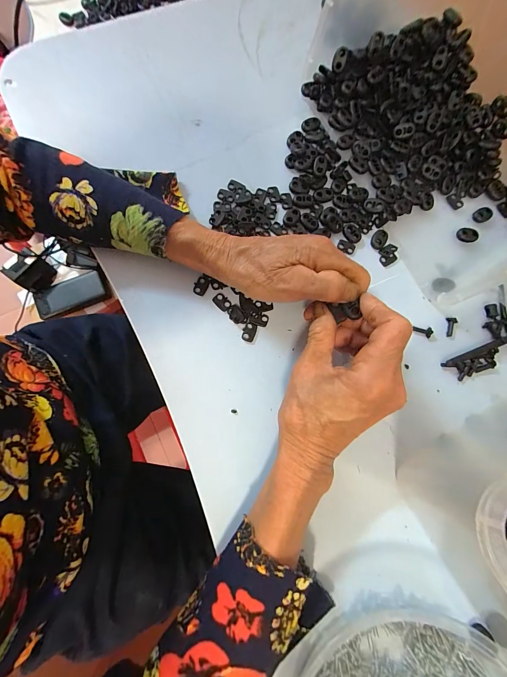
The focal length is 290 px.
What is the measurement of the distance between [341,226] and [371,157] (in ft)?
0.28

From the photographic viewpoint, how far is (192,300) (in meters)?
0.28

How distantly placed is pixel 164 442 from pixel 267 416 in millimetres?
754

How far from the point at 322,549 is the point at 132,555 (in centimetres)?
24.4

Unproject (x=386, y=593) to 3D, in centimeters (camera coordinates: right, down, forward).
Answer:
(10.7, 20.6, 23.5)

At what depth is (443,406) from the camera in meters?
0.27

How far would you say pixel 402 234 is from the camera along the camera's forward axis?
0.989 feet

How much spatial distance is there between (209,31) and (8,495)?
49.8cm

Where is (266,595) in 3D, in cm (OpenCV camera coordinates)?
(0.9, 16.7, 18.9)

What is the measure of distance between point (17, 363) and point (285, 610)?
35.7 cm

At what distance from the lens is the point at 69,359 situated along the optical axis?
1.212ft

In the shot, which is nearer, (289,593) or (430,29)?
(289,593)

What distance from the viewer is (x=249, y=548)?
0.20 meters

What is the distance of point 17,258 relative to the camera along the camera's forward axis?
2.091 ft

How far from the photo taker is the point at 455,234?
0.31 m

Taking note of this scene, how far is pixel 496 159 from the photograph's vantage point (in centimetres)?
30.5

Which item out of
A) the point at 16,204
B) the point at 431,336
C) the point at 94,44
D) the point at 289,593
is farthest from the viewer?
the point at 94,44

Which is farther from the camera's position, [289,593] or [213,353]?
[213,353]

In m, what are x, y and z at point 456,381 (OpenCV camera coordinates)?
(0.194, 0.041, 0.277)

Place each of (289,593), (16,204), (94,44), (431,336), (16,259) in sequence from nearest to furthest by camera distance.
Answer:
(289,593)
(16,204)
(431,336)
(94,44)
(16,259)

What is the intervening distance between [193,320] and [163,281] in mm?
52

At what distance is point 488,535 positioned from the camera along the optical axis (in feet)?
0.40
